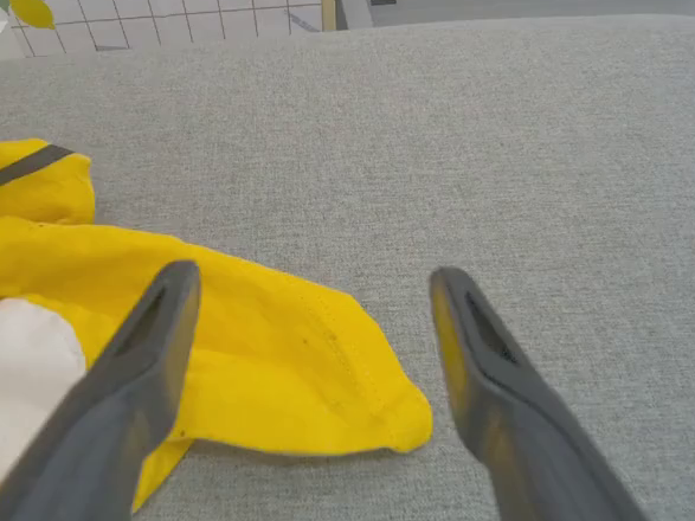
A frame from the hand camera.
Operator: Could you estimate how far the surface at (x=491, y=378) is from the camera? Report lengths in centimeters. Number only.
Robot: 8.5
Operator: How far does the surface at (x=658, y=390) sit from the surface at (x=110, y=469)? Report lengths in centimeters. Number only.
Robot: 19.1
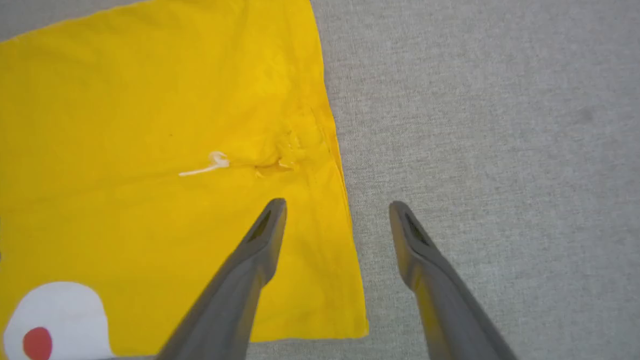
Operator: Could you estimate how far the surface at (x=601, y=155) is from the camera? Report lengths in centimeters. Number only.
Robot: 14.2
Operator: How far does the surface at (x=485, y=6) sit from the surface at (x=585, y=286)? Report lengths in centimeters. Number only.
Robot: 17.4
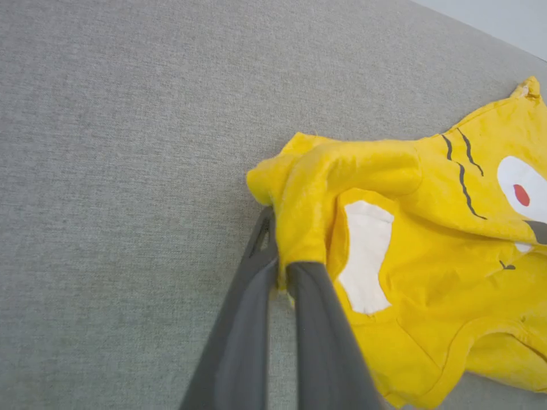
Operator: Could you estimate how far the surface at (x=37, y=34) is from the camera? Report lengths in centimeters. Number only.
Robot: 16.1
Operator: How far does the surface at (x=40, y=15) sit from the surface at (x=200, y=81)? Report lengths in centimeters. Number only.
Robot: 11.0
